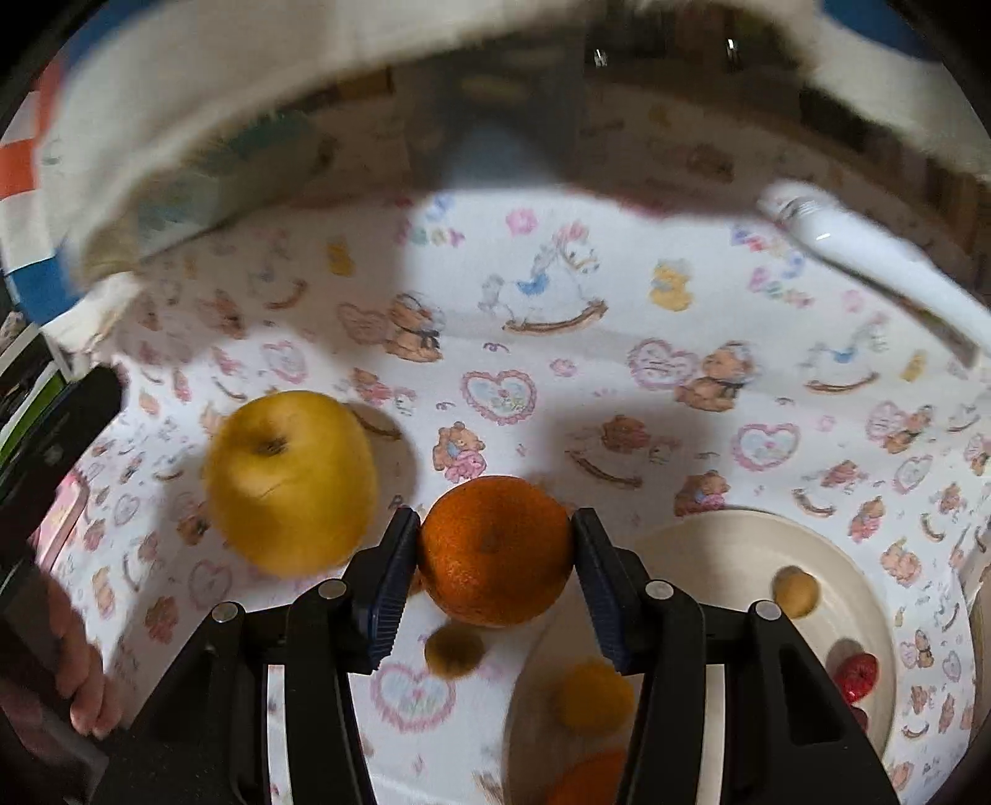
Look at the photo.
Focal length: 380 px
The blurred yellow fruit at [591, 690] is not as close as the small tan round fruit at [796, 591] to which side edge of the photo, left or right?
right
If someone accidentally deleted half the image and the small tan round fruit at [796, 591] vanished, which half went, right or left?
right
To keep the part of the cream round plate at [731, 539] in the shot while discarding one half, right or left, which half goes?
left
